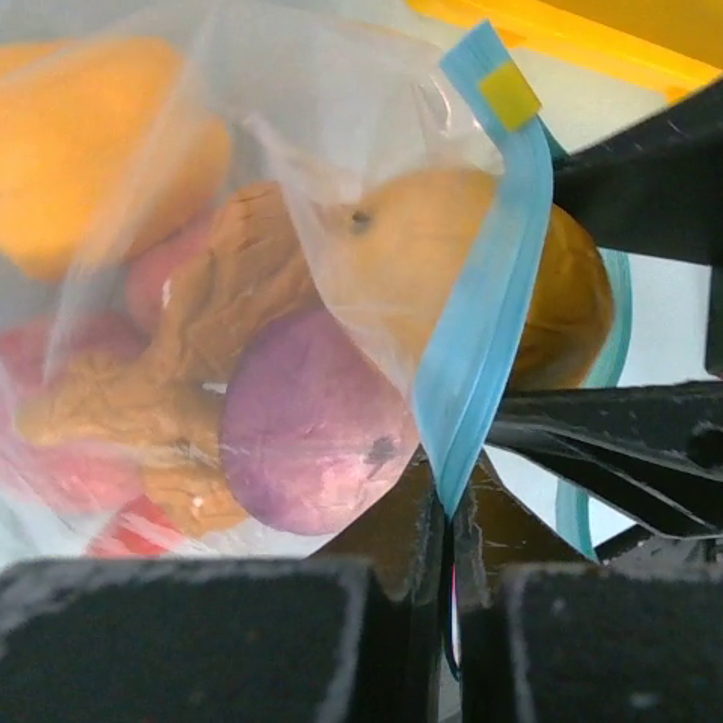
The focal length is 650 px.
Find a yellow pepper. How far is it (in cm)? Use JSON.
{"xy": [85, 139], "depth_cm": 22.9}
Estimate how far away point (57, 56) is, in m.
0.236
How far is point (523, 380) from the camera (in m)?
0.161
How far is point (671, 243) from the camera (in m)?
0.194
